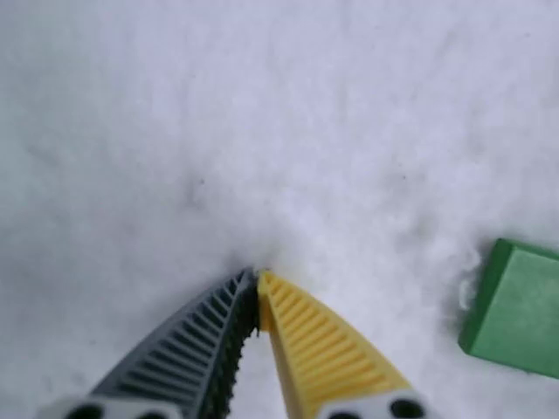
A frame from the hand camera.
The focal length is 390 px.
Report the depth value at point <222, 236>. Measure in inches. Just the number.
4.8
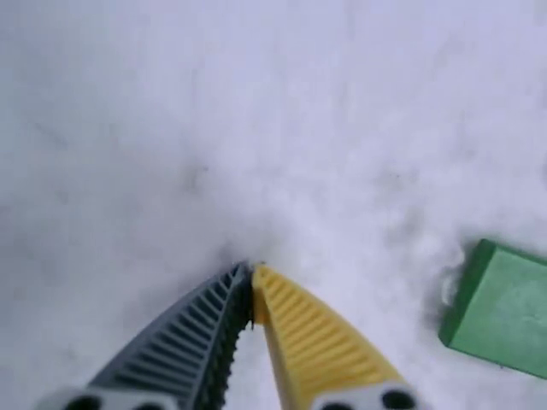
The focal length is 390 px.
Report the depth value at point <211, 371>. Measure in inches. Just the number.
3.3
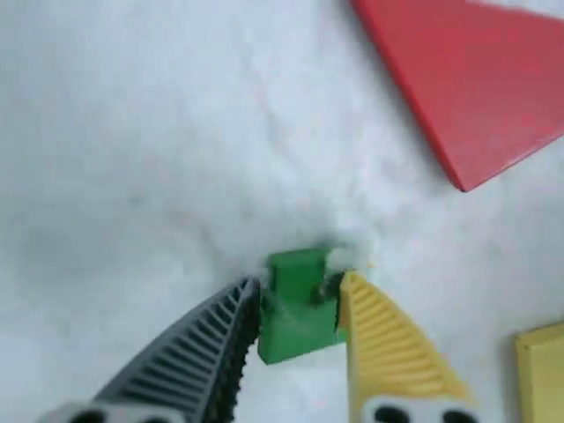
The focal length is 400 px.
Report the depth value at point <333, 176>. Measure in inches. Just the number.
5.0
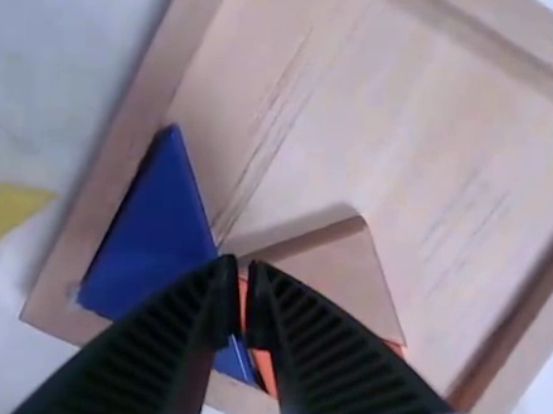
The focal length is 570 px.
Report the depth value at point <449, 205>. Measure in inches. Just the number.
5.6
